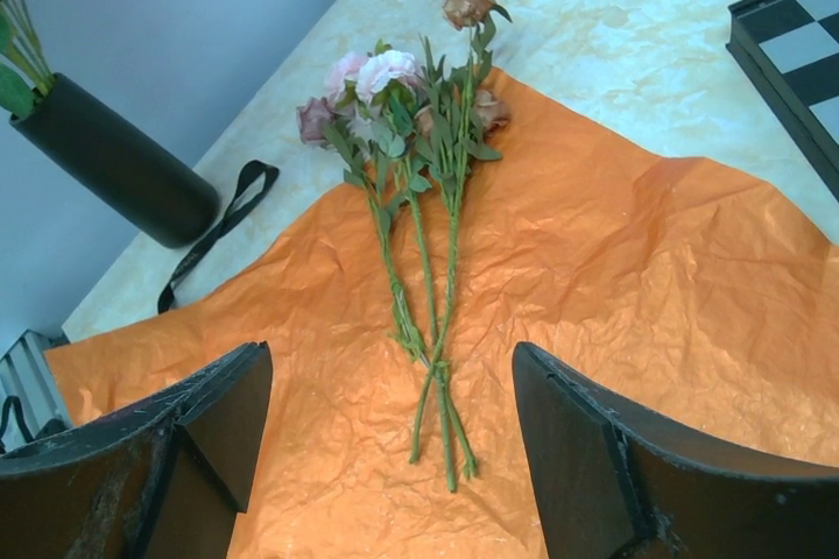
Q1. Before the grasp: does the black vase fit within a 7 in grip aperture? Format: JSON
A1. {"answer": true}

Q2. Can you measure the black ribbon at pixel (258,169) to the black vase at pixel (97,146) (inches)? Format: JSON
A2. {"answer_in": 6.8}

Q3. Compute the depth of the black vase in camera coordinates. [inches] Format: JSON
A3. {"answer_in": 20.4}

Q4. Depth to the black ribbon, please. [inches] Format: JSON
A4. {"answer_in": 24.4}

